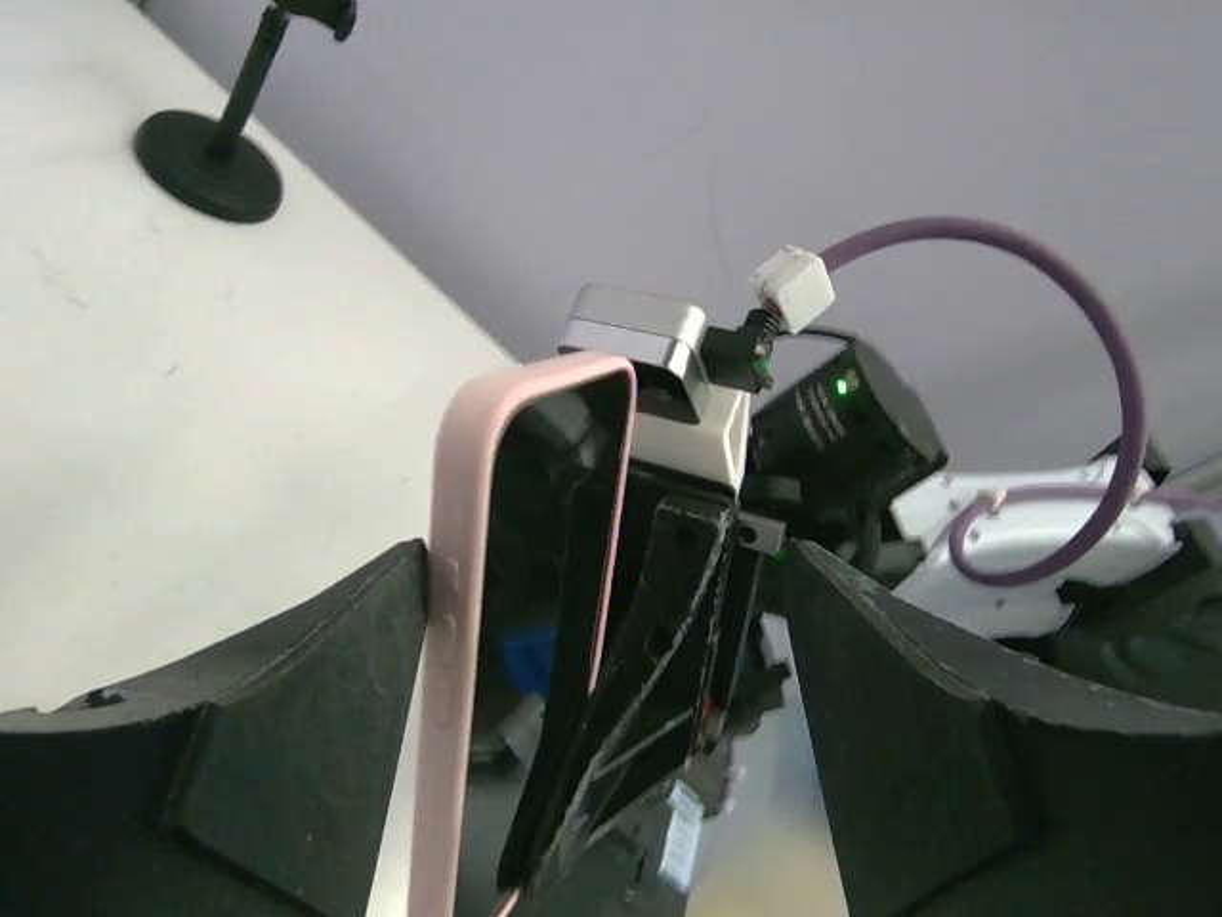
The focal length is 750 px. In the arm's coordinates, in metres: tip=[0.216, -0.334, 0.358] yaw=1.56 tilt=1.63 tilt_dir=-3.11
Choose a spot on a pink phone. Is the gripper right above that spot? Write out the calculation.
Pink phone: pixel (489, 467)
Spot straight below the gripper: (148, 906)
Error right in the image ≈ -0.029 m (measured parallel to the ground, though from here the point appears right of the landing spot)
Error up in the image ≈ 0.004 m
Image right, in the arm's axes = (cos(yaw), sin(yaw)) = (cos(1.56), sin(1.56)) = (0.011, 1.000)
Image up, in the arm's axes = (-sin(yaw), cos(yaw)) = (-1.000, 0.011)
Move = error right × image right + error up × image up = -0.029 × (0.011, 1.000) + 0.004 × (-1.000, 0.011) = (-0.004, -0.029) m
Target = tip + move = (0.216, -0.334) + (-0.004, -0.029) = (0.212, -0.363) m
Distance to move = √((-0.004)² + (-0.029)²) = 0.029 m
Lined up (within 0.02 m)? 0.029 ≥ 0.02, so no
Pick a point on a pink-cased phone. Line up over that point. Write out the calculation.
Pink-cased phone: pixel (485, 405)
Spot straight below the gripper: (148, 906)
Error right in the image ≈ -0.035 m (measured parallel to the ground, though from here the point appears right of the landing spot)
Error up in the image ≈ 0.012 m
Image right, in the arm's axes = (cos(yaw), sin(yaw)) = (cos(1.56), sin(1.56)) = (0.011, 1.000)
Image up, in the arm's axes = (-sin(yaw), cos(yaw)) = (-1.000, 0.011)
Move = error right × image right + error up × image up = -0.035 × (0.011, 1.000) + 0.012 × (-1.000, 0.011) = (-0.012, -0.035) m
Target = tip + move = (0.216, -0.334) + (-0.012, -0.035) = (0.204, -0.369) m
Distance to move = √((-0.012)² + (-0.035)²) = 0.037 m
Already lined up (within 0.02 m)? 0.037 ≥ 0.02, so no
